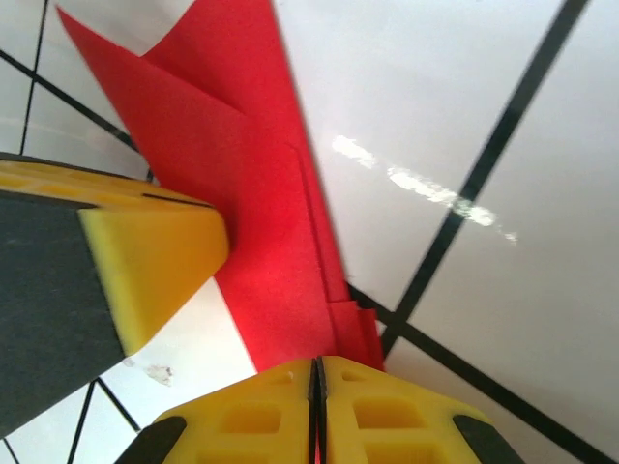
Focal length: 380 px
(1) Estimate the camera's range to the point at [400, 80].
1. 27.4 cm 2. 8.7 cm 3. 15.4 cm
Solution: 2.
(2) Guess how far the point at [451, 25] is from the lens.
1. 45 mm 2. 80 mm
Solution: 2.
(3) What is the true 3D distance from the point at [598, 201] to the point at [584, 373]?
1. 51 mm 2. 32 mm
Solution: 2.
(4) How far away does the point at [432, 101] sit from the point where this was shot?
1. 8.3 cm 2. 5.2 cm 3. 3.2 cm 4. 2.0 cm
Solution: 1.
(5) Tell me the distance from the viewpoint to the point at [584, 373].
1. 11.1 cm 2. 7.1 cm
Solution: 2.
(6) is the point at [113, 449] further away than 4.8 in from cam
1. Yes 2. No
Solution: 1.
